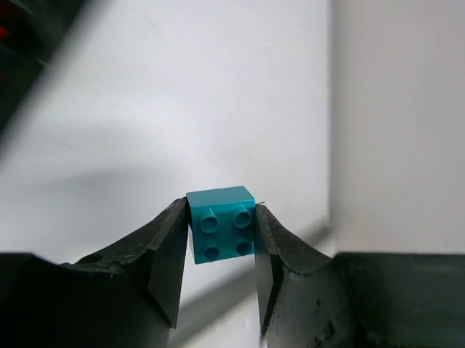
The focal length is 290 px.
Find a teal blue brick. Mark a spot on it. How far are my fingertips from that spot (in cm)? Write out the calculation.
Where the fingertips would meet: at (220, 208), depth ~ 14.9 cm
Teal blue brick: at (220, 225), depth ~ 13.2 cm
Ahead = object depth - fingertip depth = 13.2 - 14.9 = -1.7 cm
Right of the fingertips ~ 0.1 cm
Down from the fingertips ~ 0.6 cm
Distance = sqrt(ahead**2 + right**2 + down**2) = sqrt((-1.7)**2 + 0.1**2 + 0.6**2) = 1.8 cm
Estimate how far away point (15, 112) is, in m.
0.255
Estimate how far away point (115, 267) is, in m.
0.061
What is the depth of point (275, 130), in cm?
57.3
